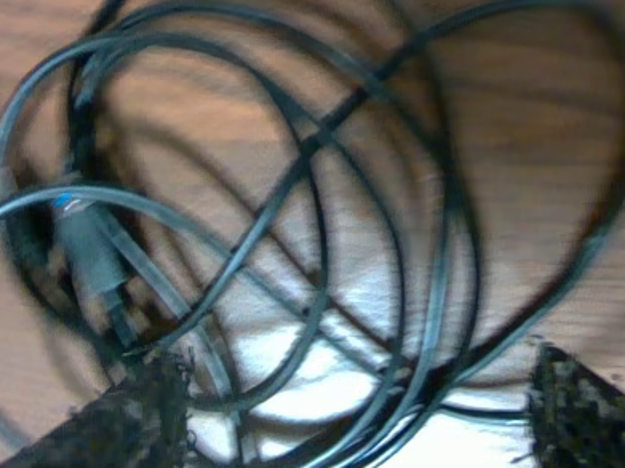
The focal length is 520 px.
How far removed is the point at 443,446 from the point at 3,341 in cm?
16.7

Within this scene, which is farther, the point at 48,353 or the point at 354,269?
the point at 48,353

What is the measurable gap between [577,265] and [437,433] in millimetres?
69

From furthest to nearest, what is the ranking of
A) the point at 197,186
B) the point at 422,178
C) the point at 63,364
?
the point at 63,364, the point at 197,186, the point at 422,178

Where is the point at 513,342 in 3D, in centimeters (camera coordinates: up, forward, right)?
(-3.3, 15.6, 6.2)

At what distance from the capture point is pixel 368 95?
0.517 ft

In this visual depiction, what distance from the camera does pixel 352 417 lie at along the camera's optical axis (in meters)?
0.17

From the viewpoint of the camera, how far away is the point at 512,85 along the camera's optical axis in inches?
5.77

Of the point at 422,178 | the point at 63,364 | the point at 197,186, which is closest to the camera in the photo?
the point at 422,178

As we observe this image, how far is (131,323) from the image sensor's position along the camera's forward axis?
0.19 meters

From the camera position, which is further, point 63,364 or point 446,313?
point 63,364

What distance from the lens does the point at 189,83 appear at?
0.569ft

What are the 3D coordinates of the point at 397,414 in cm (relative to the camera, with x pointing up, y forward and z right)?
(-5.7, 16.5, 2.7)

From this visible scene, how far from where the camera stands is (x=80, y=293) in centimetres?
19.2

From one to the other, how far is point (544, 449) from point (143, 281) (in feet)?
0.47

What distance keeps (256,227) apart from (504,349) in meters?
0.09

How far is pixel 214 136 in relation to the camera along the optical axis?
0.569ft

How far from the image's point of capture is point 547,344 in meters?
0.15

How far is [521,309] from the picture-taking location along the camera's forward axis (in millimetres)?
154

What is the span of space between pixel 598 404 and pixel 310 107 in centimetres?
11.9

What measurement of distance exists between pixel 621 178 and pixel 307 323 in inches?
4.09

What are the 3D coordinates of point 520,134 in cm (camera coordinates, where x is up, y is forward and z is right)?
(2.9, 14.8, 6.1)
